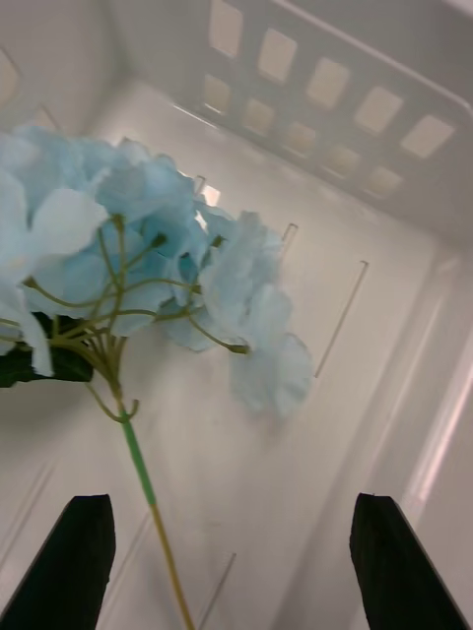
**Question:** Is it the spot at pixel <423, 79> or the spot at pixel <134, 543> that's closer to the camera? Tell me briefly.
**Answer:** Closer: the spot at pixel <423, 79>

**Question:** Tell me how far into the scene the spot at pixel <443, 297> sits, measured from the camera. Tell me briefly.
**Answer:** Estimated at 23.8 cm.

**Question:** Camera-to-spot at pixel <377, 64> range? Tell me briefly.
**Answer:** Maybe 15.2 cm.

